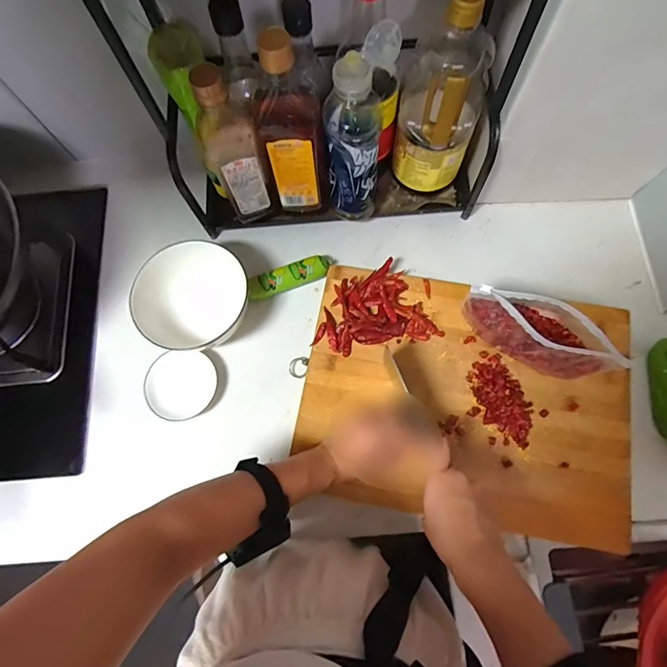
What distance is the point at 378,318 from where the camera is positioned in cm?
55.9

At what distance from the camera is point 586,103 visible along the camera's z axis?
0.460m

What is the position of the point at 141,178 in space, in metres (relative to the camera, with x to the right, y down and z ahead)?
(-0.305, -0.247, 0.656)

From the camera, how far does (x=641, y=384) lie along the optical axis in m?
0.551

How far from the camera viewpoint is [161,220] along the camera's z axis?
2.172ft

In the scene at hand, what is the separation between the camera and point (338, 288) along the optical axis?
57.6 centimetres

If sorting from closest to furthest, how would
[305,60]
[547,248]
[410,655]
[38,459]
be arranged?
[410,655], [305,60], [38,459], [547,248]

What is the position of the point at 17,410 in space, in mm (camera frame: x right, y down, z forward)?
(-443, 108, 579)

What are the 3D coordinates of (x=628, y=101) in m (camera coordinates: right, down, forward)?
(0.328, -0.258, 0.458)

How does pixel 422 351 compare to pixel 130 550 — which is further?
pixel 422 351

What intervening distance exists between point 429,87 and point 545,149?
17.4 cm

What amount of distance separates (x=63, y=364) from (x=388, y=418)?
1.533ft

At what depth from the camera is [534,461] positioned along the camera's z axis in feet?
1.678

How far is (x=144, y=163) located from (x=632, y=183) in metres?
0.733

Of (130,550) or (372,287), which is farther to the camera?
(372,287)

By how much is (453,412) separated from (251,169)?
0.400 meters

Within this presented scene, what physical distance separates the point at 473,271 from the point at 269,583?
51.5 centimetres

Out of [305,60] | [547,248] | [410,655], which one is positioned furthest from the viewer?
[547,248]

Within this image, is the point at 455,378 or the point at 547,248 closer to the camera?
the point at 455,378

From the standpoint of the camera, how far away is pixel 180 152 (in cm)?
61.6

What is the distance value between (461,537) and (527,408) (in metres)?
0.222

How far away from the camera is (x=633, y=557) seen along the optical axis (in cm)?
55.2

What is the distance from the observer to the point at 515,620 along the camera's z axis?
323 mm
